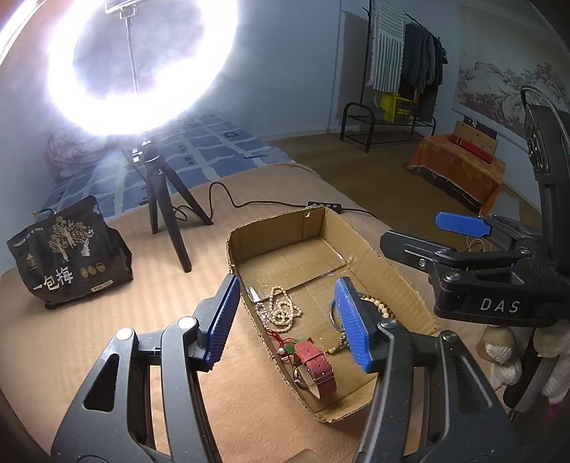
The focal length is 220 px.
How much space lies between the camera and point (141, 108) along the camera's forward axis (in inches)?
7.94

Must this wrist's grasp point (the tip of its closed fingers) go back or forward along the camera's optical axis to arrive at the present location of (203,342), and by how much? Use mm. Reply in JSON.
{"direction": "back", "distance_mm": 60}

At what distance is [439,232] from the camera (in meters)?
0.91

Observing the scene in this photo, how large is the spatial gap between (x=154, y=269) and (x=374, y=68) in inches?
76.38

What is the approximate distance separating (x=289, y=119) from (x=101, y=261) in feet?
5.99

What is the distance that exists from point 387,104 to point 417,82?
1.382ft

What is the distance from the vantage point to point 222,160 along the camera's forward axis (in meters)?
0.66

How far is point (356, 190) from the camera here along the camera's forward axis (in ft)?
3.94

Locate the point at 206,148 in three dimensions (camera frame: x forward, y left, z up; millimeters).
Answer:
(756, 300, 288)

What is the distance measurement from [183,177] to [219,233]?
0.980 ft

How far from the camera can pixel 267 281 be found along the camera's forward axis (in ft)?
0.98

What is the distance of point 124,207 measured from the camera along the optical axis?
0.46 m

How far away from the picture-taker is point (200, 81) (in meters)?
0.21

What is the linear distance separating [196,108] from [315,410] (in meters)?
1.65

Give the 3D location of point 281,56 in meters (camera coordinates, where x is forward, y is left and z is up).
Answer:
(1.351, 0.032, 1.321)

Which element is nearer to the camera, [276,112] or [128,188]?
[128,188]

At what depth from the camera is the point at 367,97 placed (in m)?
1.88

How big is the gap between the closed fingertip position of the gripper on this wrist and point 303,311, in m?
0.16

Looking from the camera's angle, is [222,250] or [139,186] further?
[139,186]

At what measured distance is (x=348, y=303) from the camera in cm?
9.3

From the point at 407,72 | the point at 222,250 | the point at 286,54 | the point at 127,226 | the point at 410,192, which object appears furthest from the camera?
the point at 407,72

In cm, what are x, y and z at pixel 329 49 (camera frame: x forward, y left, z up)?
(147.1, -39.0, 157.1)

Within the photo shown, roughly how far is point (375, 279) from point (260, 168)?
435mm

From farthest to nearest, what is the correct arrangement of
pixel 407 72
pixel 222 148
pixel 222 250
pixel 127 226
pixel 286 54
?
pixel 407 72
pixel 286 54
pixel 222 148
pixel 127 226
pixel 222 250

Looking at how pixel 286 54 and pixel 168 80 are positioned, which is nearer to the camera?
pixel 168 80

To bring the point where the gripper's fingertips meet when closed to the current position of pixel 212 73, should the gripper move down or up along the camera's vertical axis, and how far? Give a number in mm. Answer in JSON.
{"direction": "up", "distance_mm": 219}

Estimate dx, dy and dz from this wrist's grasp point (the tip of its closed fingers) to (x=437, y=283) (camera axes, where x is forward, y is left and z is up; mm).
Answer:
(-50, -70, 8)
